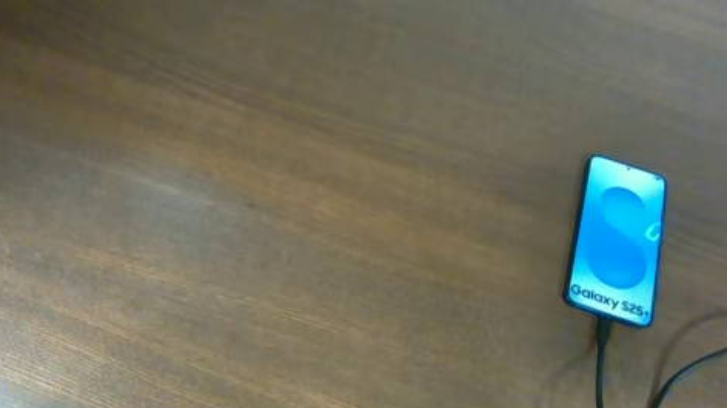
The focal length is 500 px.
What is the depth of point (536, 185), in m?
0.46
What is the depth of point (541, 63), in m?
0.51
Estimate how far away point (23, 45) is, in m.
0.46
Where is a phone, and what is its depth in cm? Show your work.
Location: (612, 276)
Edge pixels: (576, 233), (659, 248)
Span in pixels = sqrt((659 - 576)**2 + (248 - 233)**2) = 84 px
Physical span ~ 7.7 cm
Depth = focal length * physical span / span in pixels = 500 * 7.7 / 84 = 45.8 cm
